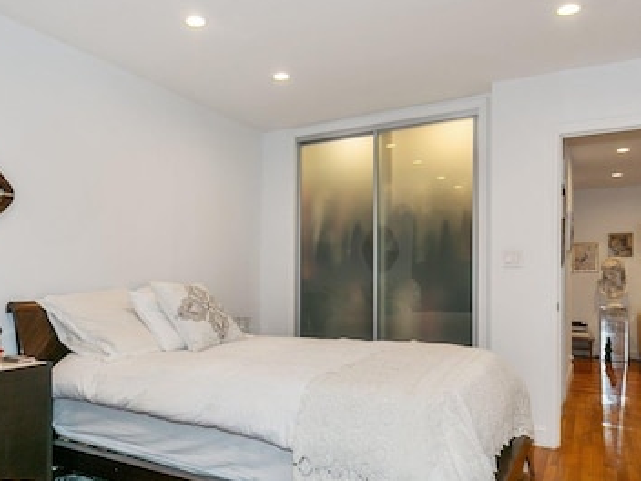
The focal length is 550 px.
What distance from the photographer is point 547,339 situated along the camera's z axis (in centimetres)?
394

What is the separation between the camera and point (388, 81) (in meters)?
3.99

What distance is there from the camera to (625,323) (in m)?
7.98

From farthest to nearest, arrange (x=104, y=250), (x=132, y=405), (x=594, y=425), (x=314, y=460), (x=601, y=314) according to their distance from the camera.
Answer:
(x=601, y=314) > (x=594, y=425) > (x=104, y=250) > (x=132, y=405) > (x=314, y=460)

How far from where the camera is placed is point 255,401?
86.4 inches

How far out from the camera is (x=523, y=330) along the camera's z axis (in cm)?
401

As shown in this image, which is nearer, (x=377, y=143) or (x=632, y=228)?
(x=377, y=143)

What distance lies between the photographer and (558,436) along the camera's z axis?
13.0 feet

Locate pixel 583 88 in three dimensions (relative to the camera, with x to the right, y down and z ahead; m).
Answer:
(1.68, -1.00, 3.89)

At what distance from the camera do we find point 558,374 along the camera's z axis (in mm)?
3989

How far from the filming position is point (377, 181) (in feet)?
15.9

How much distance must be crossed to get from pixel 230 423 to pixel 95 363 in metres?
0.89

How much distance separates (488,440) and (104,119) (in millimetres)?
2804

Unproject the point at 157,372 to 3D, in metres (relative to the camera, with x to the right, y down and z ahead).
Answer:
(-0.75, 0.61, 2.47)

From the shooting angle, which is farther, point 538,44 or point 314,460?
point 538,44

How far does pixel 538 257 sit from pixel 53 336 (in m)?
3.12

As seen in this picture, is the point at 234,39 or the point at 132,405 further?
the point at 234,39

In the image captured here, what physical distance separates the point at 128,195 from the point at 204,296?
0.91 metres

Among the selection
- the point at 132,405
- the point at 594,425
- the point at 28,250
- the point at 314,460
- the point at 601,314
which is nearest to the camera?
the point at 314,460

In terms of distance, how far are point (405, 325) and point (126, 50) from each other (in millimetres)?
3002

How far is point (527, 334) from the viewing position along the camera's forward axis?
13.1ft

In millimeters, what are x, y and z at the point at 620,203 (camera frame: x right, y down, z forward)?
(4232, -551, 8734)

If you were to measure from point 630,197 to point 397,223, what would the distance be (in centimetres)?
545
